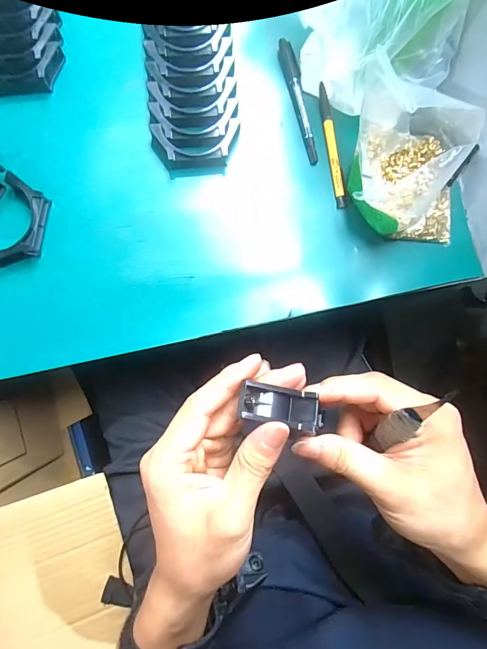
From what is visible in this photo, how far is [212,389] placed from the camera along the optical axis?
20.8 cm

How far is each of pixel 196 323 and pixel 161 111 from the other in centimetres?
22.1

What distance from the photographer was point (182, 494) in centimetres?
20.5

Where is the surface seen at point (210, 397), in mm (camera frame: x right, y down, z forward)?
(-18, 40, 207)

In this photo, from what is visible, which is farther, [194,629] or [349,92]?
[349,92]

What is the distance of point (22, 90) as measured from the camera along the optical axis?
0.405m

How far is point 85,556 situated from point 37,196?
40.4 cm

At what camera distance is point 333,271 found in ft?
1.313

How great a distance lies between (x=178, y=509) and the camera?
204mm

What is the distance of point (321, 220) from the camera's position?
40.7cm

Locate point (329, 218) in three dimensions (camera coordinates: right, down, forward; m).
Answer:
(0.092, -0.113, 0.408)

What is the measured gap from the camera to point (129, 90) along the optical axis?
407mm

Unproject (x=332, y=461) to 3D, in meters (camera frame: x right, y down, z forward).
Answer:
(0.052, 0.080, 0.223)

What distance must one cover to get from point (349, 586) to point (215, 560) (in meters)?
0.222

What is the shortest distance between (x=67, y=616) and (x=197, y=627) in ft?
0.930

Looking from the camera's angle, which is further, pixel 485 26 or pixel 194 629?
pixel 485 26

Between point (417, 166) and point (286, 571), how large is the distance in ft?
1.403

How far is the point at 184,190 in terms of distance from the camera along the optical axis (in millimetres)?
403

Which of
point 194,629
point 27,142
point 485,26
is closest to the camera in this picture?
point 194,629

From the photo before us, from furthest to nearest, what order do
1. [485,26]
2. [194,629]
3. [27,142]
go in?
[27,142] → [485,26] → [194,629]

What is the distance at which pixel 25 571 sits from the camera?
0.450 m

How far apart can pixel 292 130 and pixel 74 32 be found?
0.258 meters
